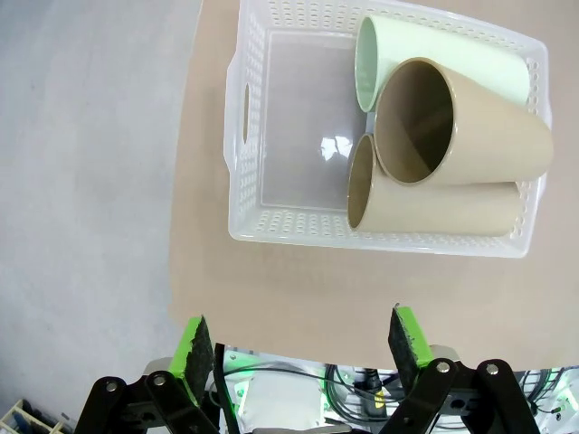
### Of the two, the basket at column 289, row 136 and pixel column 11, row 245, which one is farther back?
The farther one is pixel column 11, row 245.

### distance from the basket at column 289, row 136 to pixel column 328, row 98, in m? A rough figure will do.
roughly 0.06 meters

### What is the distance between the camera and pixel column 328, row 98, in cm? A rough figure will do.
Around 31 centimeters.

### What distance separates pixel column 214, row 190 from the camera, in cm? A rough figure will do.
About 34 centimeters from the camera.

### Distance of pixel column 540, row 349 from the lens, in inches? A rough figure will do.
Around 17 inches.

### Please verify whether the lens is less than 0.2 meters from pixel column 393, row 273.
No

